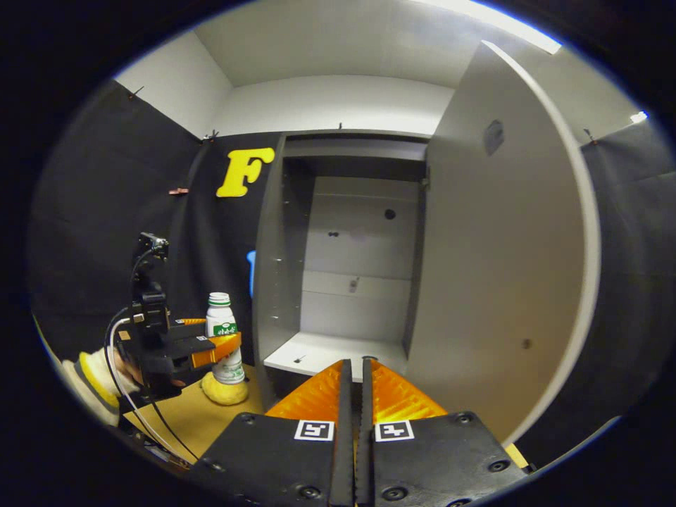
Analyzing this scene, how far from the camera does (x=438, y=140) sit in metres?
0.332

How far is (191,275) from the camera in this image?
86.0 cm

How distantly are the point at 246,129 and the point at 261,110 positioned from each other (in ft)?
0.569

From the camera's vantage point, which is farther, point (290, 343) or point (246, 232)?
point (246, 232)

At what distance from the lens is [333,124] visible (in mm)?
893

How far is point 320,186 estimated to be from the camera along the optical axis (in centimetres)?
71.3

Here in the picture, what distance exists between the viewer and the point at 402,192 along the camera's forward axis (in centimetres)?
67.3

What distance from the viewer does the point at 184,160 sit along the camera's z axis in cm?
85.5

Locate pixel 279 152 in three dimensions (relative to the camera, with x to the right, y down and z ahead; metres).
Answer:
(-0.140, -0.264, 0.460)

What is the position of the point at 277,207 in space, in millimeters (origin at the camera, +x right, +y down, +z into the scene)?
(-139, -118, 487)

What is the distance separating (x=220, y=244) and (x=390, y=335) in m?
0.779

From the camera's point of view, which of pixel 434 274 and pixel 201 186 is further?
pixel 201 186

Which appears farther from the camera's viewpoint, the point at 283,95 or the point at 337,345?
the point at 283,95

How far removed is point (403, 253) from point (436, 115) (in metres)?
0.881

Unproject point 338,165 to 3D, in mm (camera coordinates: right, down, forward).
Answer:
(-3, -263, 553)

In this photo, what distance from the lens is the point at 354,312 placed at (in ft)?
2.206

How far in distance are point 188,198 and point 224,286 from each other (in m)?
0.526

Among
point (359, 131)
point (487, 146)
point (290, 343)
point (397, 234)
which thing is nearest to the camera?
point (487, 146)

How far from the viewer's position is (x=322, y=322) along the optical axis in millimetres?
685

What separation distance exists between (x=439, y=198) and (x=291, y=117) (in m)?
0.978

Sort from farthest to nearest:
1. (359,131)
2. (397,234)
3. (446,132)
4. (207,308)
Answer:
1. (207,308)
2. (397,234)
3. (359,131)
4. (446,132)

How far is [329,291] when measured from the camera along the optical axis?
0.686 m

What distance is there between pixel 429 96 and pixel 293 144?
1024 millimetres
